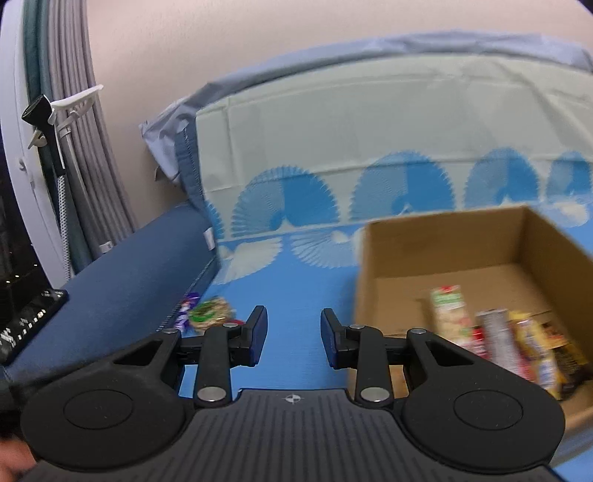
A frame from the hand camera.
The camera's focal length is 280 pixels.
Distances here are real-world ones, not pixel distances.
<question>The spot at pixel (280, 375) from the spot at pixel (357, 246), distance?</question>
<answer>About 36.4 cm, straight-line.</answer>
<question>At what distance from the camera does the box seen at (445, 240) appear?</question>
<answer>38.7 cm from the camera.</answer>
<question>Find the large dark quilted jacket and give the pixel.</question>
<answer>The camera can't see the large dark quilted jacket from here.</answer>
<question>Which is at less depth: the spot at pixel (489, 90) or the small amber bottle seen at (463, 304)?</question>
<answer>I can't find the small amber bottle in this picture.</answer>
